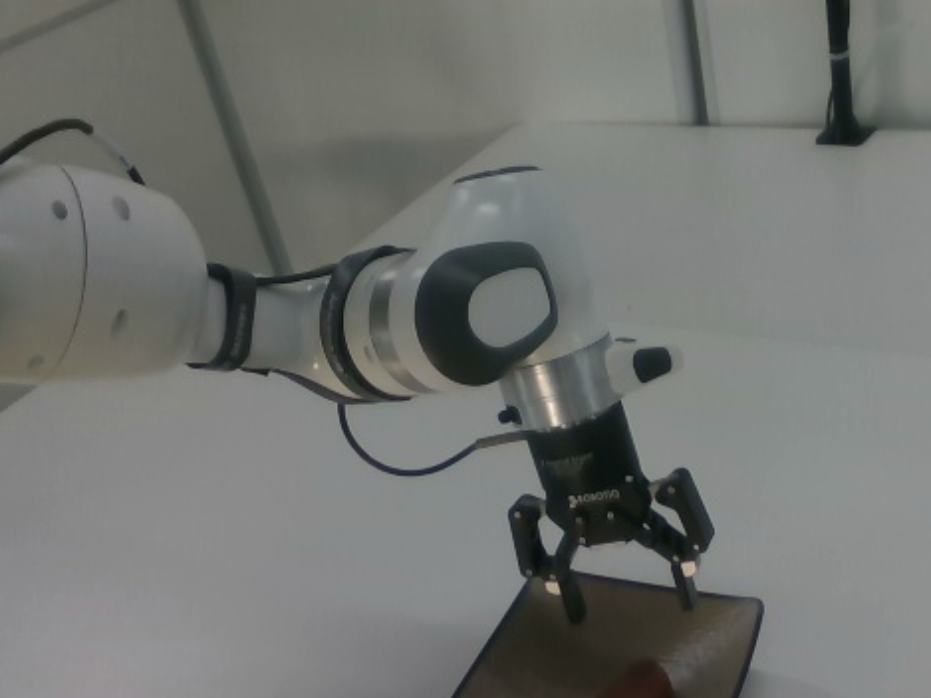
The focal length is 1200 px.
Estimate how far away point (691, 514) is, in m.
0.860
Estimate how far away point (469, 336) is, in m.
0.738
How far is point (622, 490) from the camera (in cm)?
87.1
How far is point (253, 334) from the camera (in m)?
0.761
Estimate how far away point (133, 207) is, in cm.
58.4
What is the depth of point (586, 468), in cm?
84.6
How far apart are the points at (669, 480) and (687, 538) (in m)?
0.045
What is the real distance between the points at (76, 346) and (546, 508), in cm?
40.7
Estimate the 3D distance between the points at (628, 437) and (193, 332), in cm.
34.5
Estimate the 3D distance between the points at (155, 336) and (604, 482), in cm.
35.5
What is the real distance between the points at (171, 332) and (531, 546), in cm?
38.2
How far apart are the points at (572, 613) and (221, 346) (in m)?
0.342
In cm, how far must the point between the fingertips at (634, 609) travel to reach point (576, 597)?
4.6
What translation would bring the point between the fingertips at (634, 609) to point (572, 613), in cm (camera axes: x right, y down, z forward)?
-4.7, 0.4, 0.5
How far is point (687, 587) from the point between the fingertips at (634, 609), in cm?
5.2
